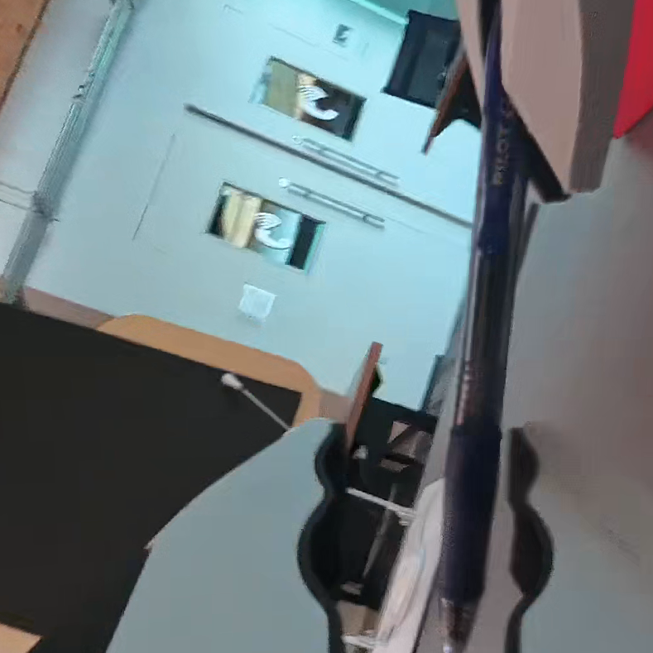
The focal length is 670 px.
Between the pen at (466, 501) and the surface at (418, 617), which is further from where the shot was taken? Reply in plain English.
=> Of the surface at (418, 617) and the pen at (466, 501), the more remote from the camera is the surface at (418, 617).
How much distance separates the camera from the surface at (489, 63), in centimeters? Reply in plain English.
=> From the lens, the surface at (489, 63) is about 13.6 centimeters away.
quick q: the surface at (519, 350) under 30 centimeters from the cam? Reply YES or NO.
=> NO
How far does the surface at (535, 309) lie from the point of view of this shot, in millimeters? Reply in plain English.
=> The surface at (535, 309) appears at a camera distance of 575 millimeters.
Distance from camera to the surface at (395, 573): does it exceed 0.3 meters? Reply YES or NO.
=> YES
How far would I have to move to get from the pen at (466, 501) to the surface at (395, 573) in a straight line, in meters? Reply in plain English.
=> In the real scene, the pen at (466, 501) and the surface at (395, 573) are separated by 0.631 meters, point to point.
